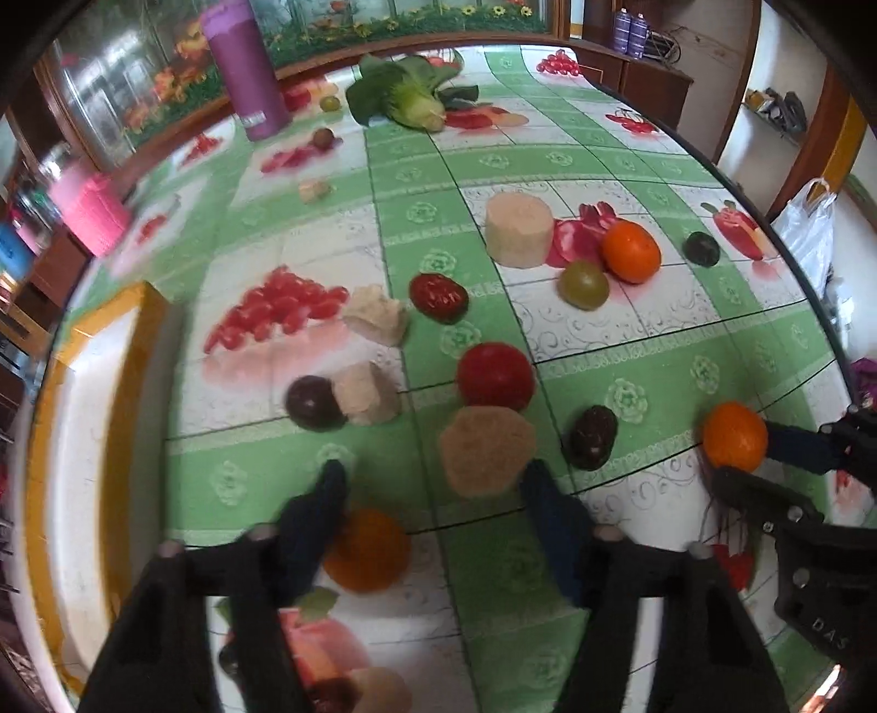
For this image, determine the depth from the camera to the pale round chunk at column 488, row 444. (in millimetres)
106 millimetres
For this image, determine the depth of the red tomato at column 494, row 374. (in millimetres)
121 millimetres
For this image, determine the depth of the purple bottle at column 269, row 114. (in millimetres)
282 millimetres
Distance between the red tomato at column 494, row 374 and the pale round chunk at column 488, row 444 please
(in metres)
0.028 metres
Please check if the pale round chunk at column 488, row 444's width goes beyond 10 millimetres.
Yes
